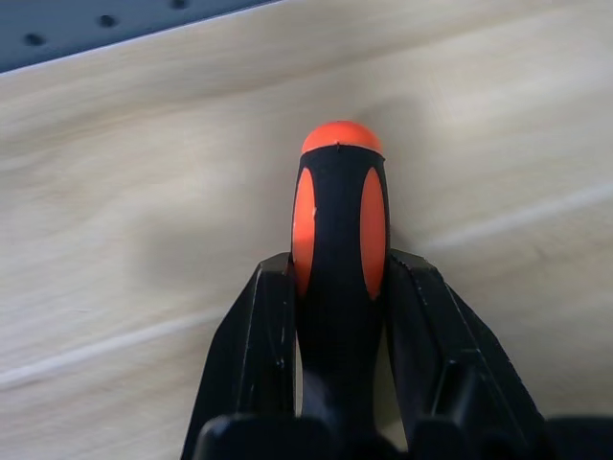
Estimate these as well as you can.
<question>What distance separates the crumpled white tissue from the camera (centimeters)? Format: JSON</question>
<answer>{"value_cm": null}</answer>
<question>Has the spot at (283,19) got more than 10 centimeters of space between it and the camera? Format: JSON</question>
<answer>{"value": true}</answer>
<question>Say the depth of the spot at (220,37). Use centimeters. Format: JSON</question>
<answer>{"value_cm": 13.2}</answer>
